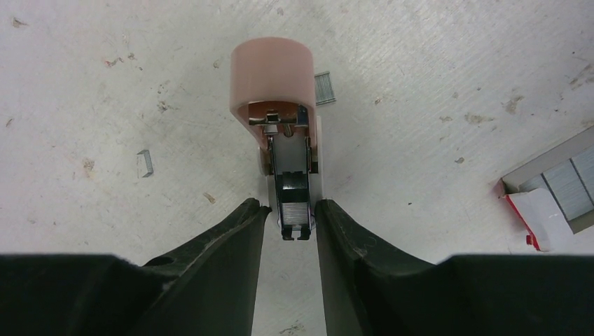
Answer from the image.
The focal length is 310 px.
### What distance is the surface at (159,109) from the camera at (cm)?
14.6 cm.

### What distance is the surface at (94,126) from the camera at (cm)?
15.1 cm.

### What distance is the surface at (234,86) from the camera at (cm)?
7.8 cm.

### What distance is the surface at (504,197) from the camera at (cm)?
13.8 cm.

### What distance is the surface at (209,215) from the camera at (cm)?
16.5 cm.

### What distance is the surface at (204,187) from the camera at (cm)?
15.9 cm.

